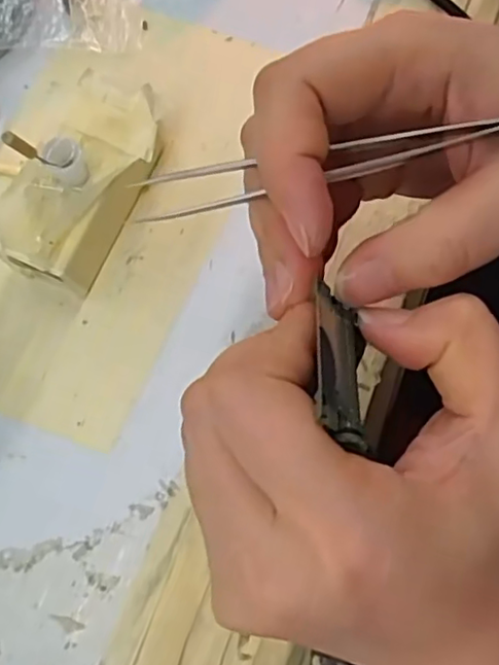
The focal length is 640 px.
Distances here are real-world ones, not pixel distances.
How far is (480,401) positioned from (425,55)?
0.088 meters

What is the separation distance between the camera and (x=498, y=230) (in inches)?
6.19

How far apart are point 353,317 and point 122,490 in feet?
0.430

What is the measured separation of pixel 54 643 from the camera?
0.249 meters

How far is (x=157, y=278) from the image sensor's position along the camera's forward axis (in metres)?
0.272

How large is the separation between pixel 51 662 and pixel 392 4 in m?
0.308

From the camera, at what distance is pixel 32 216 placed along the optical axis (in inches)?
9.58

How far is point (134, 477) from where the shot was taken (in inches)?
10.16

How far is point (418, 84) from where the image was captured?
15.8cm

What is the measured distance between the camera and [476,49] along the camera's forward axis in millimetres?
156

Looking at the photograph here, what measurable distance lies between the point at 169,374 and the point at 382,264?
0.424ft

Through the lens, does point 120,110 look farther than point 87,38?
No

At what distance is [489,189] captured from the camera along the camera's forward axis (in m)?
0.156

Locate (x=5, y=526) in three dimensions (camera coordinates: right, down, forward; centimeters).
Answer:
(-9.1, 7.0, 25.7)

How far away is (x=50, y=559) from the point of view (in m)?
0.254

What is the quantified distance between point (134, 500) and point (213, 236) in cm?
10.9

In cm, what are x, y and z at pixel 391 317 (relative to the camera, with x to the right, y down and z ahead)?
(3.7, -0.5, 16.7)

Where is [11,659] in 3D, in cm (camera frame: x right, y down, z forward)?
(-8.4, 11.4, 25.0)
